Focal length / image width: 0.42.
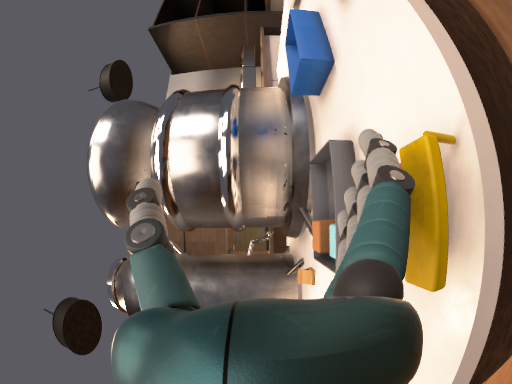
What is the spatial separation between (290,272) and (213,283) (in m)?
0.309

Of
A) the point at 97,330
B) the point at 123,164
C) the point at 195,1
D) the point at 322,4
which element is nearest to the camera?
the point at 322,4

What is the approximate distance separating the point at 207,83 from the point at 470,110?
4.415m

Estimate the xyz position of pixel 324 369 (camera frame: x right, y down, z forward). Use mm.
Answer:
(10, 26, 22)

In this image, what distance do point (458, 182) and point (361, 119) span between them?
20.3 cm

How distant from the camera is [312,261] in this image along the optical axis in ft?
2.077

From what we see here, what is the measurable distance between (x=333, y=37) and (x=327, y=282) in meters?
0.556

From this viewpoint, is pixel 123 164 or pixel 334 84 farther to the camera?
pixel 123 164

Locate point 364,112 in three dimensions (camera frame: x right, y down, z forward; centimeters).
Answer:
(16.4, -12.0, 28.0)

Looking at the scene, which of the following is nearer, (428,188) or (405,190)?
(405,190)

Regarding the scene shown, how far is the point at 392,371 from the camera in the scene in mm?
22

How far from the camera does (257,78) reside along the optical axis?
12.507 ft

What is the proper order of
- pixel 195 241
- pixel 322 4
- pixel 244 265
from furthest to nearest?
pixel 195 241, pixel 244 265, pixel 322 4

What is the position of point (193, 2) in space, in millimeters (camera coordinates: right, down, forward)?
(-926, -2806, 2203)

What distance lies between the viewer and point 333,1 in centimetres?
29.3

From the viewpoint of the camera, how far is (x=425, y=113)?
0.152 metres

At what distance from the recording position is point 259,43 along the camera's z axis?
2.175m

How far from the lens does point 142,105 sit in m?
0.782

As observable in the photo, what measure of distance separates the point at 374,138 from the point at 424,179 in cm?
4.6

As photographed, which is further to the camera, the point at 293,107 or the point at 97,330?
the point at 97,330

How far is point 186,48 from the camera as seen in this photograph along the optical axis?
84.95 inches

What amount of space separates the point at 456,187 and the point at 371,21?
0.804 feet

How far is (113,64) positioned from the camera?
5.189 feet
